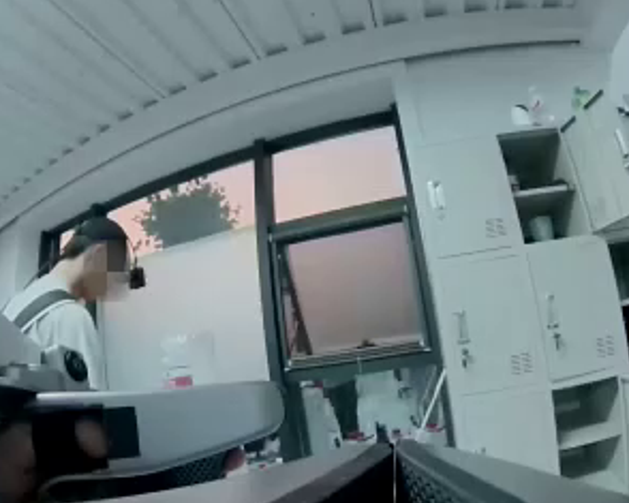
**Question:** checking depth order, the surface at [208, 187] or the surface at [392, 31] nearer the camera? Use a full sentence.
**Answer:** Between the surface at [208, 187] and the surface at [392, 31], the one that comes first in depth is the surface at [392, 31].

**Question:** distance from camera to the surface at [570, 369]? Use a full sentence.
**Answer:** From the look of it, the surface at [570, 369] is 0.75 m from the camera.

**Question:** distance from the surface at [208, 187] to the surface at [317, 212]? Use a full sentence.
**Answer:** The Euclidean distance from the surface at [208, 187] to the surface at [317, 212] measures 0.91 m.

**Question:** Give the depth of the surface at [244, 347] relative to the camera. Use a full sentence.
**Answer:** The distance between the camera and the surface at [244, 347] comes out to 1.97 m.

